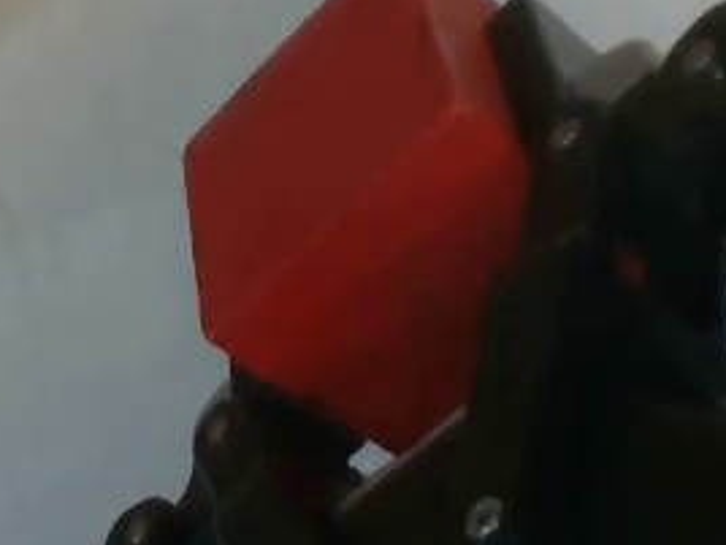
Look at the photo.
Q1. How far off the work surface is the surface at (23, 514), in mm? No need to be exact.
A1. 0

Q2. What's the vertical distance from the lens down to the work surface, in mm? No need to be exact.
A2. 364

